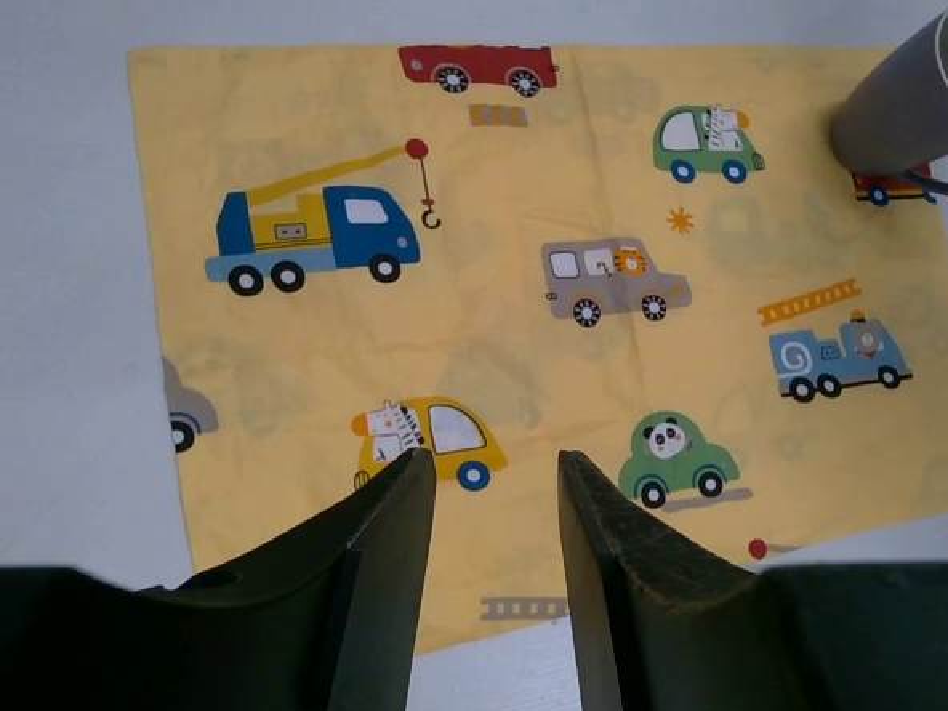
**Question:** How far left/right must the TCP travel to sit in line with the mug? [cm] Leave out the unit. Use signs: + is left.
**Answer:** -26.5

**Question:** Distance the end effector must still advance to draw even with the mug? [cm] Leave out the unit.
**Answer:** 30.7

